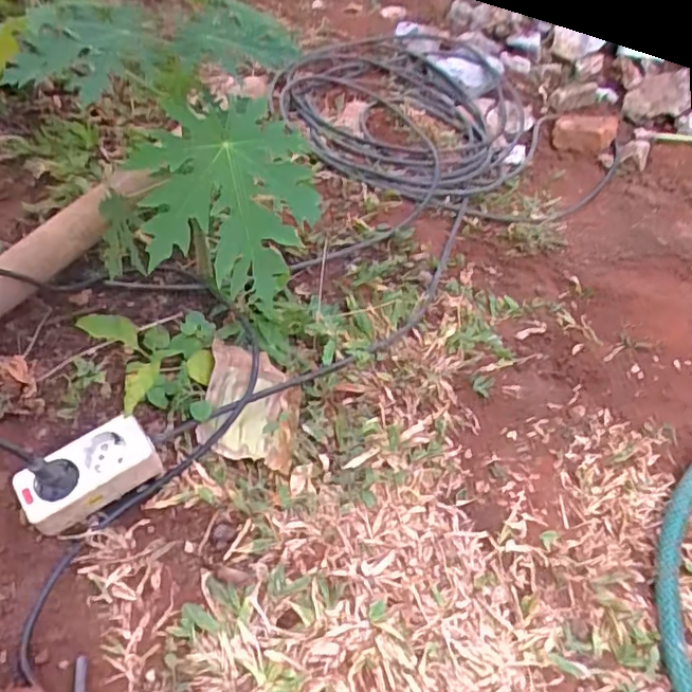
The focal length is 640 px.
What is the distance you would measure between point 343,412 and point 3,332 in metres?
0.37

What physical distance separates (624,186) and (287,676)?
2.991 feet

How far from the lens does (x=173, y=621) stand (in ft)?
1.70

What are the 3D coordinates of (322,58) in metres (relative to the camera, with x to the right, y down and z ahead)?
(-0.046, -0.560, 1.240)

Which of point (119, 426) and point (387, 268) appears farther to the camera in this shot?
point (387, 268)

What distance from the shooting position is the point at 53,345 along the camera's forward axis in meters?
0.68

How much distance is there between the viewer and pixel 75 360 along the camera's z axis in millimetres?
635

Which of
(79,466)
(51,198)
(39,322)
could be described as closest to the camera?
(79,466)

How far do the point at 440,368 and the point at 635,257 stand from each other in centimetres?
40.8

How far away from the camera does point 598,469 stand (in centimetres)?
68.4

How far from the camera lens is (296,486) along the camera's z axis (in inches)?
23.38

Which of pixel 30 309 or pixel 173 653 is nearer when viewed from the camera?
pixel 173 653

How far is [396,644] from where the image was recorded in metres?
0.53

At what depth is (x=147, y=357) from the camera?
60.6 cm

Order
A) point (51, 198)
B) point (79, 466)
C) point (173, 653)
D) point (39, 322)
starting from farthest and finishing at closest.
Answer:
point (51, 198) > point (39, 322) > point (79, 466) > point (173, 653)

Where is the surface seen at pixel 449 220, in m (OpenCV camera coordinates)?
(0.152, -0.185, 0.939)

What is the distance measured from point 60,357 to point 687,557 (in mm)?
666

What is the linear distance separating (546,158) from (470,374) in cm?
53.0

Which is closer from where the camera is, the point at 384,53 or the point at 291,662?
the point at 291,662

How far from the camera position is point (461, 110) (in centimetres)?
117.3

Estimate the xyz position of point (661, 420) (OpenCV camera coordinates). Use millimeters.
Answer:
(365, 86, 734)

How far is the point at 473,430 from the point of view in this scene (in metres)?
0.70

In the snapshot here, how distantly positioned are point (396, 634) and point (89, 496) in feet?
0.94
